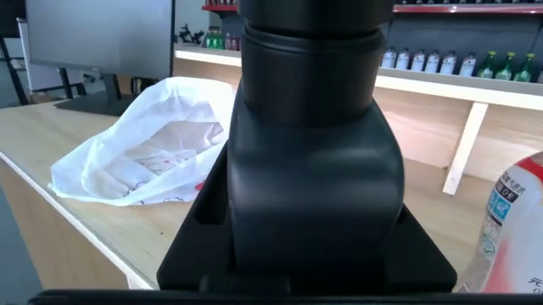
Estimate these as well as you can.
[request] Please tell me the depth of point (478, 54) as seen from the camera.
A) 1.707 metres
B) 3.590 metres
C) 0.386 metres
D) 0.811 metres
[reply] A)
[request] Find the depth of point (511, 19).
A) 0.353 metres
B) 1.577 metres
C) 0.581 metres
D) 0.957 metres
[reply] B)
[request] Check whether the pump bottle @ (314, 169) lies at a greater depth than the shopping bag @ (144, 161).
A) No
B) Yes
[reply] A)
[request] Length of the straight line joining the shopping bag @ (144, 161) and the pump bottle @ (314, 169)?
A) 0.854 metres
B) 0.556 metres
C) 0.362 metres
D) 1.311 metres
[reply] B)
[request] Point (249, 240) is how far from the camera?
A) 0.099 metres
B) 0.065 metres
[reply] B)
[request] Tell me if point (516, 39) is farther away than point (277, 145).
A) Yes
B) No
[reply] A)
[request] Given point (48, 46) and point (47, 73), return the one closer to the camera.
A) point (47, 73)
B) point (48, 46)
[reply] B)
